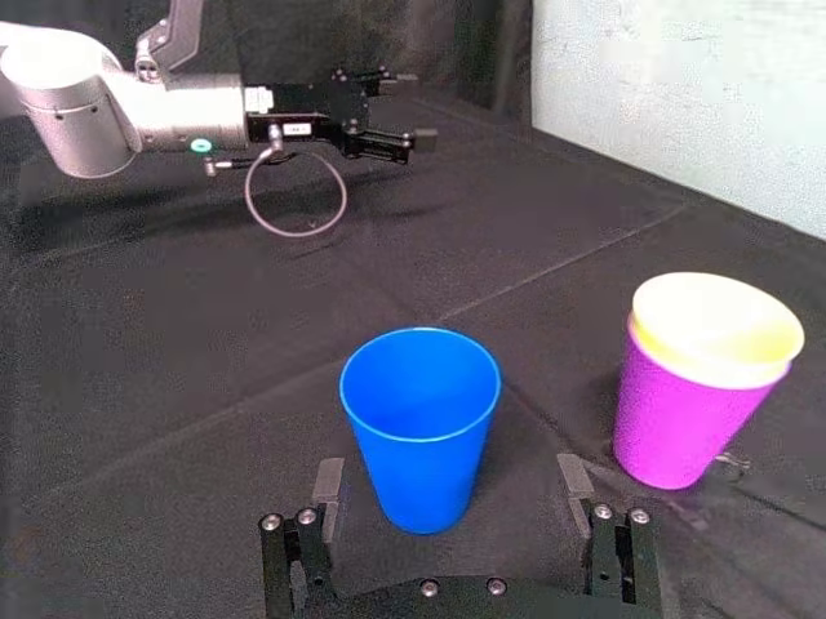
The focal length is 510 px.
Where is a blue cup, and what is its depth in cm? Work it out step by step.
Position in the image: (420, 387)
Edges: (399, 330), (466, 507)
Size in the image = sqrt((466 - 399)**2 + (507 - 330)**2) = 189 px
Physical size ~ 8.8 cm
Depth = focal length * physical size / size in the image = 510 * 8.8 / 189 = 23.7 cm
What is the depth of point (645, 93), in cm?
81.5
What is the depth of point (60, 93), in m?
0.33
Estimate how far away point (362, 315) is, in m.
0.37
